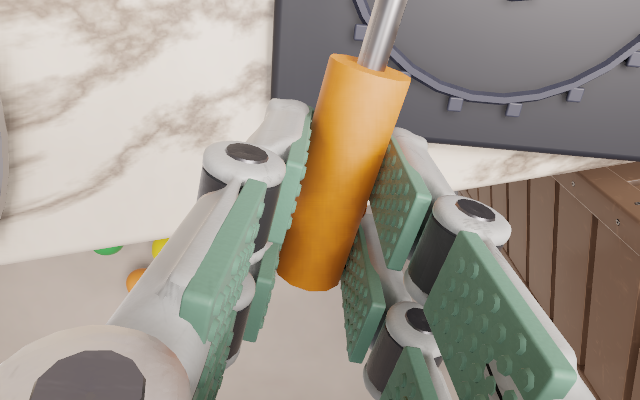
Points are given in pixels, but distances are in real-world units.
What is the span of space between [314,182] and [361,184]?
0.041 feet

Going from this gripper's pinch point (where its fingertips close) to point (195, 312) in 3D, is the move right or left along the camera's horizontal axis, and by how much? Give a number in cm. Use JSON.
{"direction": "left", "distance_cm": 1.6}

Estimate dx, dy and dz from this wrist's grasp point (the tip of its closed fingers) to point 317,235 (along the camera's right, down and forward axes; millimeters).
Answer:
(-3, 5, -2)

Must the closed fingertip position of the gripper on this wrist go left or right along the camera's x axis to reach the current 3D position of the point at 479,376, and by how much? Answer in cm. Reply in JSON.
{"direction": "right", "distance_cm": 2.2}

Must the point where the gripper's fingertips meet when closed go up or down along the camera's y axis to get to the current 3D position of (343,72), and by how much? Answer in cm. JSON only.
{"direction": "up", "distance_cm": 3.6}

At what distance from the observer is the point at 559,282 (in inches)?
21.02

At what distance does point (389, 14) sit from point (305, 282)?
7.6 centimetres

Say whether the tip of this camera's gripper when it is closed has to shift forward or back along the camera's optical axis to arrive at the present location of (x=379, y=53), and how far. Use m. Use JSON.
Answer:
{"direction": "back", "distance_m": 0.017}

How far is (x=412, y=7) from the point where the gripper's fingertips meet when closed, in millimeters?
205

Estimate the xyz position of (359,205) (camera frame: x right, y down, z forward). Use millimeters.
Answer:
(11, 2, 126)

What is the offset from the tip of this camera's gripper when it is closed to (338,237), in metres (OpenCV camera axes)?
(0.003, 0.006, -0.001)

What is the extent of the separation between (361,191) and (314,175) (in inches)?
0.53

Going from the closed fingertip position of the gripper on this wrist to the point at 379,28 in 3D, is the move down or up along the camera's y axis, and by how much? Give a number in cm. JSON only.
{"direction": "up", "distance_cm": 4.6}

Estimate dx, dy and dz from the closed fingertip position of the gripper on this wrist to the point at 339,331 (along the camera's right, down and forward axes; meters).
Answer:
(0.058, 0.403, 1.284)

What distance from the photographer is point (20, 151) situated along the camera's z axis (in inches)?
13.48

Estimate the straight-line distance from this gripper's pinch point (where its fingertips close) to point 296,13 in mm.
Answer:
198

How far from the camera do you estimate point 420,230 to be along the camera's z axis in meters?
0.106

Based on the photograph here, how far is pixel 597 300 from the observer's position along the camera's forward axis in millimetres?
447

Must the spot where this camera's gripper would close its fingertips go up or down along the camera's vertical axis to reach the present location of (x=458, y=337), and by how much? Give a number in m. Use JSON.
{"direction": "down", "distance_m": 0.018}

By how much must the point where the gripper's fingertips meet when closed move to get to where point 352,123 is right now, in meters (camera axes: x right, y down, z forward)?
(0.006, -0.024, -0.016)
